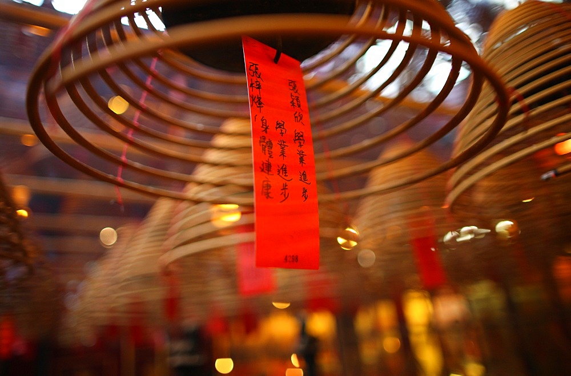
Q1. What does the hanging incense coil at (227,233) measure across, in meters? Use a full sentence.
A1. The hanging incense coil at (227,233) is approximately 0.50 m in width.

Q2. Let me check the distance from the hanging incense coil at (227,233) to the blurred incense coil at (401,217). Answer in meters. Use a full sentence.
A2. In the real scene, the hanging incense coil at (227,233) and the blurred incense coil at (401,217) are separated by 0.53 m, point to point.

